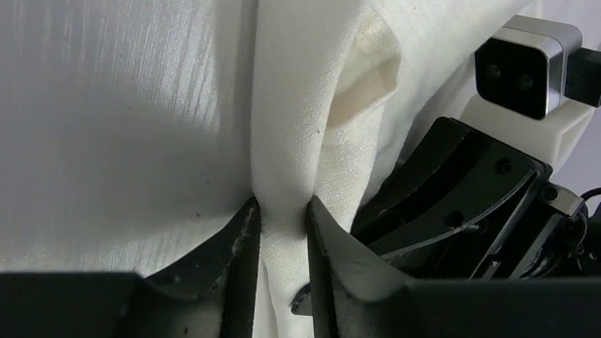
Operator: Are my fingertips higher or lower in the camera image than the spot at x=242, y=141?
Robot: lower
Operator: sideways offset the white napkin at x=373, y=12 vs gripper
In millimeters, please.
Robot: right: 29 mm
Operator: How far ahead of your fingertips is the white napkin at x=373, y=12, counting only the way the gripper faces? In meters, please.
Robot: about 0.027 m
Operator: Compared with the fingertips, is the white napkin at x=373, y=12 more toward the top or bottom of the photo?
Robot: top
